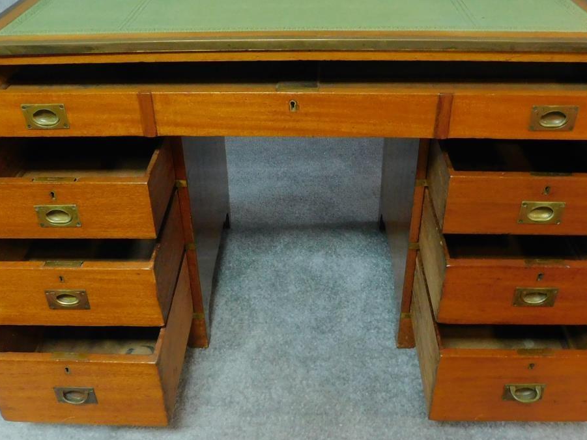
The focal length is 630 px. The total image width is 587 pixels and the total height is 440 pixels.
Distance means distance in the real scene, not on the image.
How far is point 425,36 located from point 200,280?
0.62m

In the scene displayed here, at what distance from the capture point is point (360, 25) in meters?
0.96

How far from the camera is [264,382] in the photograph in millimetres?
1200

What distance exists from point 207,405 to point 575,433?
0.65 metres

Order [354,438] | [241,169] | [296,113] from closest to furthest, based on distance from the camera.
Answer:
1. [296,113]
2. [354,438]
3. [241,169]

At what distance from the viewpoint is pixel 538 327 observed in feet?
3.83

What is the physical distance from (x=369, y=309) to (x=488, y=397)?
391mm

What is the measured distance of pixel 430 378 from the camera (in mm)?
1039

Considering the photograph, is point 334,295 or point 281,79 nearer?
point 281,79

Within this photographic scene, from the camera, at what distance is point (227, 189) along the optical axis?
1.59 m

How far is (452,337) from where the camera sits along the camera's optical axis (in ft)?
3.75

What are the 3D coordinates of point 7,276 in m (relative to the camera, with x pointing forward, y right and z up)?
(0.95, -0.43, -0.09)

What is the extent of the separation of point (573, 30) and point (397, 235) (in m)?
0.53

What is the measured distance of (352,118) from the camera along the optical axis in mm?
916

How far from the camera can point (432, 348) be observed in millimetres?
1023

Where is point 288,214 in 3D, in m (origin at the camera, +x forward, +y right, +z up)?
(1.70, -0.01, 0.01)

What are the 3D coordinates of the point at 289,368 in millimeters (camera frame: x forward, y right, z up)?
(1230, -8, -291)

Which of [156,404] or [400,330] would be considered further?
[400,330]

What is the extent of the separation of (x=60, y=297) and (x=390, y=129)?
0.57m

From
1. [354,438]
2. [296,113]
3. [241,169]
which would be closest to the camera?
[296,113]

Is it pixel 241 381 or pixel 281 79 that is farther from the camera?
pixel 241 381

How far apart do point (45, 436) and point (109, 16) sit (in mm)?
729

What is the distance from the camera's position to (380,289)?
1426 millimetres
